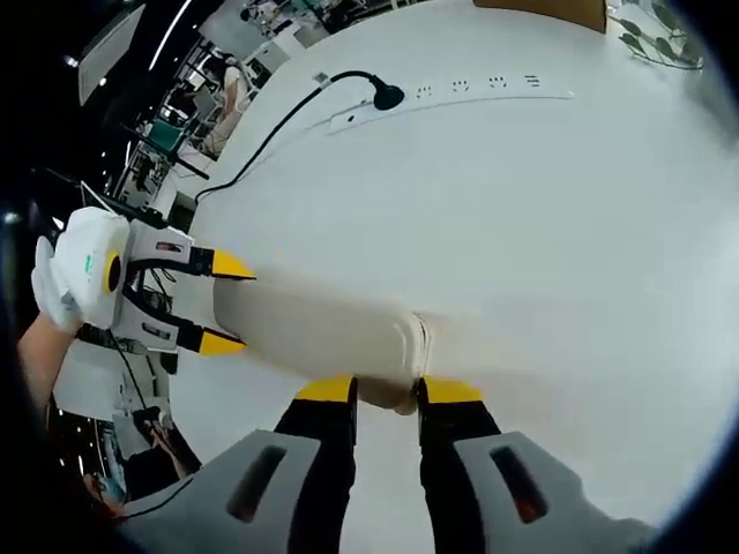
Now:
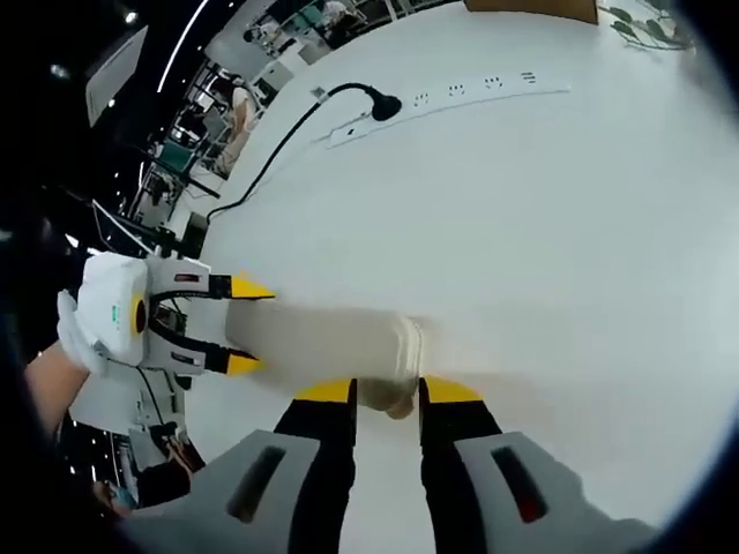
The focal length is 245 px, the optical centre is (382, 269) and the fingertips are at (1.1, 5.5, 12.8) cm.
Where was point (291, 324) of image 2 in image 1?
[283, 311]
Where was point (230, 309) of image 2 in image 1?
[215, 291]
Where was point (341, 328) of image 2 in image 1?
[333, 322]
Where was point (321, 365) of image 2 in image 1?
[315, 355]
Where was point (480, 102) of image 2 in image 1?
[485, 100]
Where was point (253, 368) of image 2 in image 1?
[235, 351]
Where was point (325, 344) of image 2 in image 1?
[316, 337]
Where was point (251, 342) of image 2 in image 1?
[238, 326]
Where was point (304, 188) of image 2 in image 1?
[298, 175]
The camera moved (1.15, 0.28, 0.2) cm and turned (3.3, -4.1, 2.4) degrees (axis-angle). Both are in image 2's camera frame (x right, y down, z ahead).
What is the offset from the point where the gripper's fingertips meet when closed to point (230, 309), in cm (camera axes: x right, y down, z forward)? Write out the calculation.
Match in image 1: (215, 291)
Lens distortion: too large to triangulate
Depth ≈ 24.5 cm
Right of the camera ≈ -18.0 cm
Down from the camera ≈ 4.8 cm
From the fingertips = (right, down, depth) - fingertips = (-18.0, 4.8, 24.5) - (1.1, 5.5, 12.8) = (-19.1, -0.7, 11.7) cm
Between the fingers? no
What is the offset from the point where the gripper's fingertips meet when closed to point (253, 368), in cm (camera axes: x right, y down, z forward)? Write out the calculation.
Match in image 1: (235, 351)
Lens distortion: too large to triangulate
Depth ≈ 19.3 cm
Right of the camera ≈ -12.2 cm
Down from the camera ≈ 9.3 cm
From the fingertips = (right, down, depth) - fingertips = (-12.2, 9.3, 19.3) - (1.1, 5.5, 12.8) = (-13.3, 3.8, 6.5) cm
Between the fingers? no
